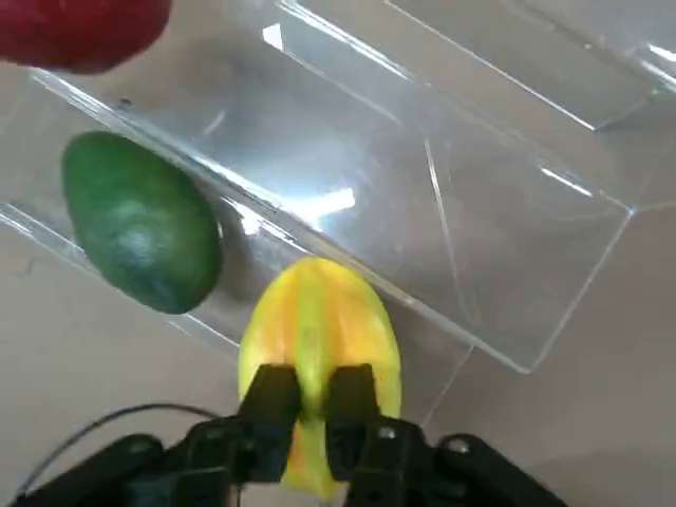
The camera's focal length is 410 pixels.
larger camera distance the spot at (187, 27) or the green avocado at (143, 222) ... the spot at (187, 27)
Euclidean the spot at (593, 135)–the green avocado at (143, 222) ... 0.259 m
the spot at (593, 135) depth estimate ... 0.251 m
